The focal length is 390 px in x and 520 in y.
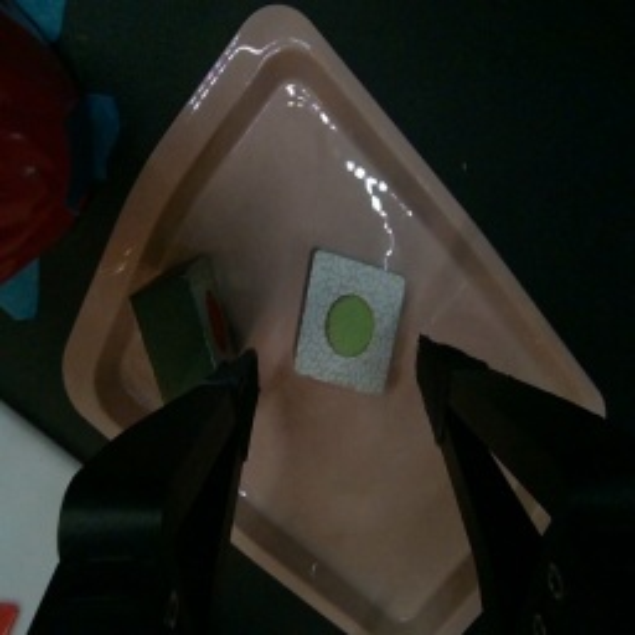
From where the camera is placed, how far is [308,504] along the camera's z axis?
0.197m

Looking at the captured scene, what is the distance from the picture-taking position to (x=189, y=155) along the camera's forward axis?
0.483 feet

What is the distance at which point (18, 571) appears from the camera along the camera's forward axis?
7.42 inches

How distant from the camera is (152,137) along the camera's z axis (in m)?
0.155

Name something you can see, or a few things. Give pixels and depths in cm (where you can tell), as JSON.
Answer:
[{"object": "flat pink tray", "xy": [288, 199], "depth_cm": 16.5}, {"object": "square sushi slice", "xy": [355, 328]}, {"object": "round red plastic cup", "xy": [35, 150]}]

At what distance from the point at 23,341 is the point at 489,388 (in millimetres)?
186

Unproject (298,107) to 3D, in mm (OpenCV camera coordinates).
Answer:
(-9, -64, 158)

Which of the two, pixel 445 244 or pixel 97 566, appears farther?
pixel 445 244

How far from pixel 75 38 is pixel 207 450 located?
0.134 metres

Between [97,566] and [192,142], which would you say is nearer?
[97,566]

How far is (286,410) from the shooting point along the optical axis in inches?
7.32

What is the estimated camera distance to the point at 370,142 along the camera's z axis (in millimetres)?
155

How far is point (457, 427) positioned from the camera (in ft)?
0.398

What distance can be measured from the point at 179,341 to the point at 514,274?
0.494 ft

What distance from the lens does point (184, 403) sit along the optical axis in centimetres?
10.2

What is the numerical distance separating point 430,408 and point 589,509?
66mm

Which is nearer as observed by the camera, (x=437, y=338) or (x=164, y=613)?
(x=164, y=613)

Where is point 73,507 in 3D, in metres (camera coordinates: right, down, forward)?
(-0.045, 0.026, 0.070)
